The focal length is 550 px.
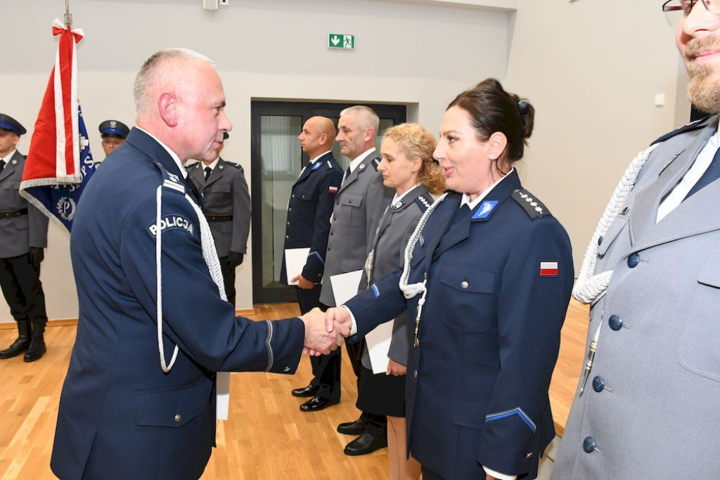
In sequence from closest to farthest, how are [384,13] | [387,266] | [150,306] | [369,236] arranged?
1. [150,306]
2. [387,266]
3. [369,236]
4. [384,13]

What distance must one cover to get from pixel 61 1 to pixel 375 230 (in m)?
3.90

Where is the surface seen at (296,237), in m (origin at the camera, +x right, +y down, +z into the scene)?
(-0.45, -0.02, 3.93)

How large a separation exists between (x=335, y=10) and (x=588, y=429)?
5.21 m

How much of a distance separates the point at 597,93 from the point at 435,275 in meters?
3.81

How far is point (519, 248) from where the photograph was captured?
4.66ft

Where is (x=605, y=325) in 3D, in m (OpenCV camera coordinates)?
(0.45, 0.16, 1.01)

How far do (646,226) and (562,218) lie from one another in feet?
14.4

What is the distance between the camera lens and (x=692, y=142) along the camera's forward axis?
1.00 meters

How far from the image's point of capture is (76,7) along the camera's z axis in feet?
16.1

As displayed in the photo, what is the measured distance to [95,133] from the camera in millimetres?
5117

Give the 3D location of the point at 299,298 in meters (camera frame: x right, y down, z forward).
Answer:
(-0.41, 0.39, 3.72)

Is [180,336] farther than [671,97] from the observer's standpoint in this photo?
No

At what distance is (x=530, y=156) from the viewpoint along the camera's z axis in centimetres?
562

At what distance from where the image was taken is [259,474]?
8.95ft

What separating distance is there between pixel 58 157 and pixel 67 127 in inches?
8.0

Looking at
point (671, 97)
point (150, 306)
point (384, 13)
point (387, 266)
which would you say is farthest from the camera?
point (384, 13)

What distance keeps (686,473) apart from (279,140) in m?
5.38

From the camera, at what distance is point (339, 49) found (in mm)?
5566

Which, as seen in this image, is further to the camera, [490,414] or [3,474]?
[3,474]

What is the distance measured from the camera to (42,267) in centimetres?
511

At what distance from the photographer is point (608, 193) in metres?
4.57

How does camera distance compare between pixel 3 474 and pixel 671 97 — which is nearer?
pixel 3 474
